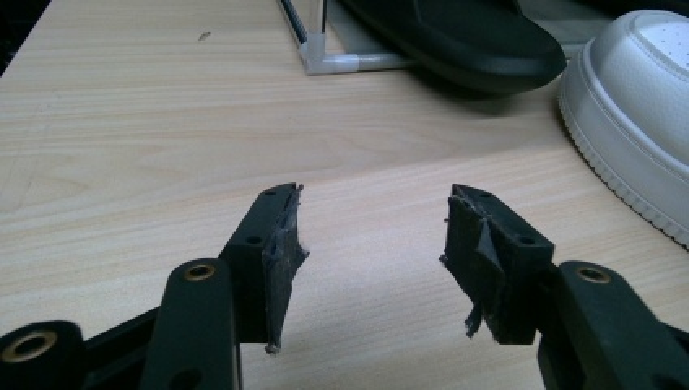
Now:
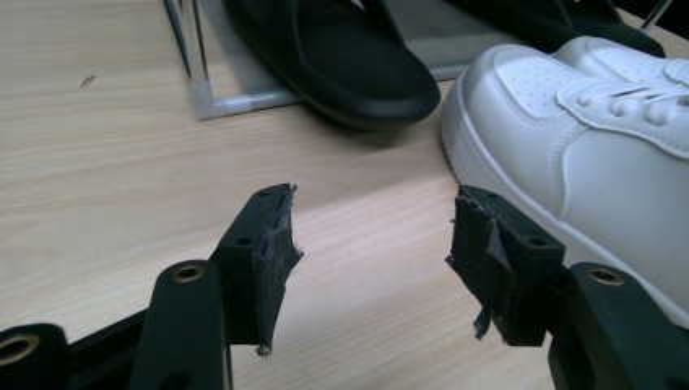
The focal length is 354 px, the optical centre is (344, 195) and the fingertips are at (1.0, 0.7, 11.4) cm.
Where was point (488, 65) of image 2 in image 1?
[628, 28]
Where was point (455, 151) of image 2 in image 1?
[579, 121]
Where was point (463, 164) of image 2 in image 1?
[590, 134]
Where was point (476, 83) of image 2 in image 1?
[613, 47]
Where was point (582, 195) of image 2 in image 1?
out of view
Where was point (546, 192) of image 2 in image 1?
out of view
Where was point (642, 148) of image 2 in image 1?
out of view
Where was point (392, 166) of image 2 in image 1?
[506, 133]
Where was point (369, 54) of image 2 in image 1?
[486, 19]
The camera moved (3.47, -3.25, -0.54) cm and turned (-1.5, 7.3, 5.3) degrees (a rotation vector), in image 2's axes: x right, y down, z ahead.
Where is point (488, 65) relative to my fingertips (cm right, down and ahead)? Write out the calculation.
In image 1: (628, 28)
Lens distortion: small
Corrected for the turn = (628, 28) rotated by (1.5, -7.3, -5.3) degrees = (548, 9)
Parallax in x = 548 - 488 = 60 px
Pixels from centre = 548 - 344 = 204 px
Depth = (focal length × move right - pixels from centre × move ahead) / parallax = (354 × 3.47 - 204 × (-0.54)) / 60 = (1228.38 - (-110.16)) / 60 = 1338.54 / 60 = 22.3 cm
Right of the camera = (x - centre x) × depth / focal length = (488 - 344) × 22.3 / 354 = 9.1 cm
Down from the camera = (y - centre y) × depth / focal length = (65 - 195) × 22.3 / 354 = -8.2 cm
Offset = (right, down, depth) - fingertips = (9.1, -8.2, 22.3) - (1.0, 0.7, 11.4) = (8.1, -8.9, 10.9) cm
If I closed now, would that point be between the fingertips? no
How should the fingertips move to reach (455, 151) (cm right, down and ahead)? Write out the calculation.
In image 1: (579, 121)
Lens distortion: small
Corrected for the turn = (579, 121) rotated by (1.5, -7.3, -5.3) degrees = (513, 99)
Parallax in x = 513 - 455 = 58 px
Pixels from centre = 513 - 344 = 169 px
Depth = (focal length × move right - pixels from centre × move ahead) / parallax = (354 × 3.47 - 169 × (-0.54)) / 58 = (1228.38 - (-91.26)) / 58 = 1319.64 / 58 = 22.8 cm
Right of the camera = (x - centre x) × depth / focal length = (455 - 344) × 22.8 / 354 = 7.1 cm
Down from the camera = (y - centre y) × depth / focal length = (151 - 195) × 22.8 / 354 = -2.8 cm
Offset = (right, down, depth) - fingertips = (7.1, -2.8, 22.8) - (1.0, 0.7, 11.4) = (6.1, -3.5, 11.4) cm
If I closed now, would that point be between the fingertips? no
